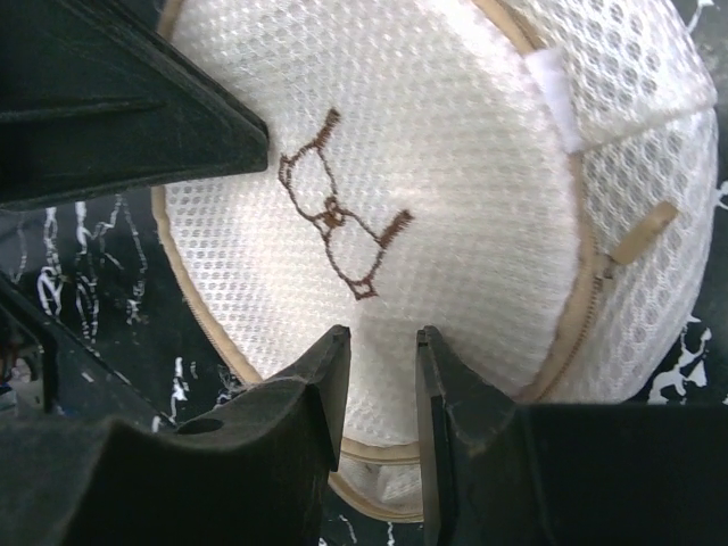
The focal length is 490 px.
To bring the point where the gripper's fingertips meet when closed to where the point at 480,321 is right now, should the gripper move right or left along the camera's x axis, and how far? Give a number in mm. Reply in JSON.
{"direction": "right", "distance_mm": 26}

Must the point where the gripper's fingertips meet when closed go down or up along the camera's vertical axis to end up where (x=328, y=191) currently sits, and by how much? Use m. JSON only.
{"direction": "up", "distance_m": 0.044}

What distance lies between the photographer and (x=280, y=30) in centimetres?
14.2

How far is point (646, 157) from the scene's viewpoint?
0.106 m

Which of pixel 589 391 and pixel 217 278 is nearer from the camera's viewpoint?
pixel 589 391

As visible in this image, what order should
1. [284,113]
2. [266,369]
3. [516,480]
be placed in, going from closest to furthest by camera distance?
[516,480] → [284,113] → [266,369]

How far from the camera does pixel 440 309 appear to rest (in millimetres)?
139

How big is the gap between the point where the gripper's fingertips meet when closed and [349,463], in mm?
51

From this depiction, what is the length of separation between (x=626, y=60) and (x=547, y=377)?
75mm

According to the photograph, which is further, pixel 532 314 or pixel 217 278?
pixel 217 278

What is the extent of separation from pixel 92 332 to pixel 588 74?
1.020 feet

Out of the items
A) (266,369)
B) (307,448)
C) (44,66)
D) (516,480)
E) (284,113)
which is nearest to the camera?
(516,480)

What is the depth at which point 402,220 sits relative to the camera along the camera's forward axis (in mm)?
139

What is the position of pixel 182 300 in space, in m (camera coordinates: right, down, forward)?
(-0.089, 0.014, 0.251)

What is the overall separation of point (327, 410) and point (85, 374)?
29.6cm

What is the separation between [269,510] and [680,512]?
1.87 inches

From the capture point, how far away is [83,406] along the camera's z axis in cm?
35.2

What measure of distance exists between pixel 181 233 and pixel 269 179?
4.9cm

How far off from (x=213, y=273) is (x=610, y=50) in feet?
0.499

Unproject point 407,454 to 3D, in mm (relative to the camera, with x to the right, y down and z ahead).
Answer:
(14, 57, 153)

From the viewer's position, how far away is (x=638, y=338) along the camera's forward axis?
0.111m

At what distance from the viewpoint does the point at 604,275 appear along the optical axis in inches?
4.52

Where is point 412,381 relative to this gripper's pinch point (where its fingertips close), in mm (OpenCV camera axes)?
(10, 15, 3)

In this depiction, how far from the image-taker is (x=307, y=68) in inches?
5.61

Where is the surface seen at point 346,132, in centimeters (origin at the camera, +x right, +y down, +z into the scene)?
(-0.5, -4.0, 14.3)

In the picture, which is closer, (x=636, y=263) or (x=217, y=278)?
(x=636, y=263)

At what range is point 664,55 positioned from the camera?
0.338 feet
